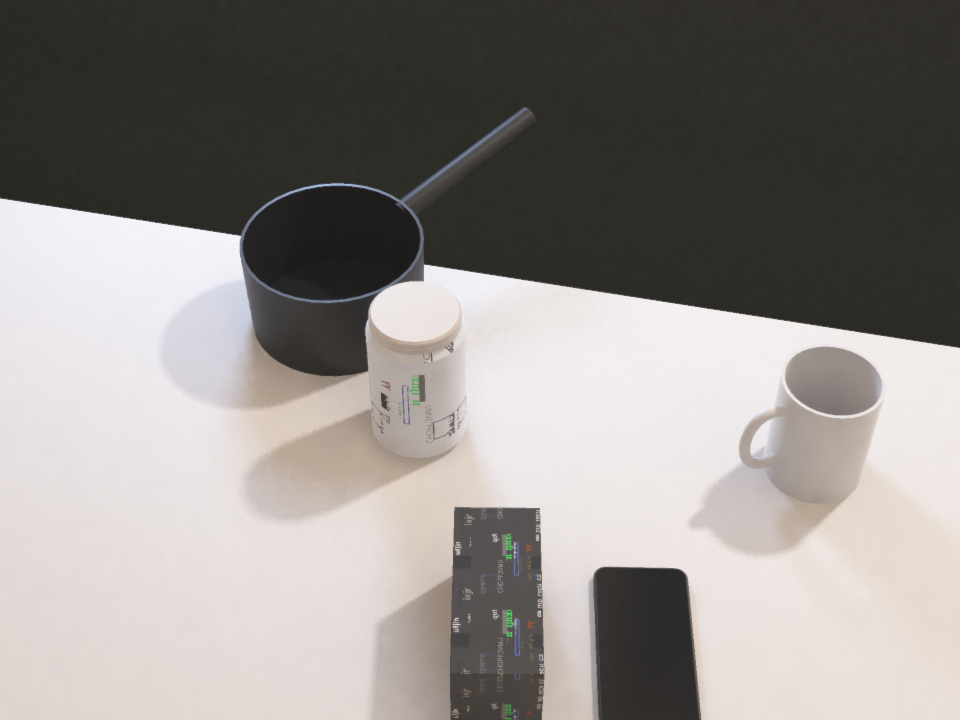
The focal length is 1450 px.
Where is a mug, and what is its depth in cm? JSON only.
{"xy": [814, 439], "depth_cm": 118.9}
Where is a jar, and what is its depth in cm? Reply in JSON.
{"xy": [417, 369], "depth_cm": 119.1}
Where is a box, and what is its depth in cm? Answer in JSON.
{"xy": [496, 615], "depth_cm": 105.5}
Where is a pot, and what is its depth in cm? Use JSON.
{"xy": [342, 258], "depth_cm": 145.9}
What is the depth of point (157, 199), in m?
1.90
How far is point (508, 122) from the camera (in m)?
1.43
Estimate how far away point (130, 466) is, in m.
1.27
